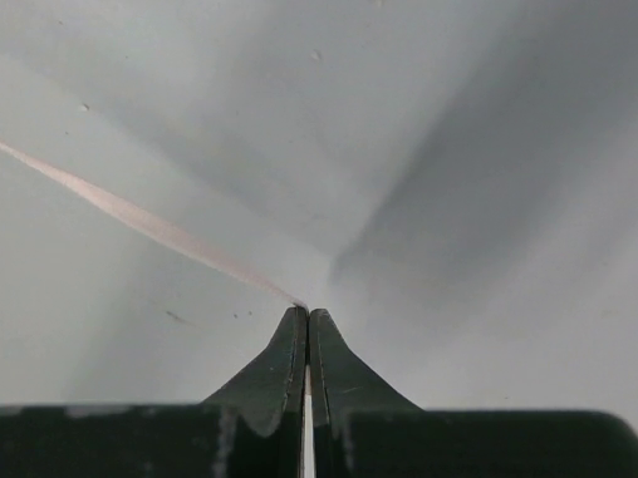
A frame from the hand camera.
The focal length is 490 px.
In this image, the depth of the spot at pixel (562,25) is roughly 13.7 cm.
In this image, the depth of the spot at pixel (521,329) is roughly 16.9 cm.
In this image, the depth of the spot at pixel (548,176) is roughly 15.1 cm.
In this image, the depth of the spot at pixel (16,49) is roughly 16.6 cm.
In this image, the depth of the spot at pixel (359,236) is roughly 16.8 cm.
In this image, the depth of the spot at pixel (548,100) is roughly 14.3 cm.
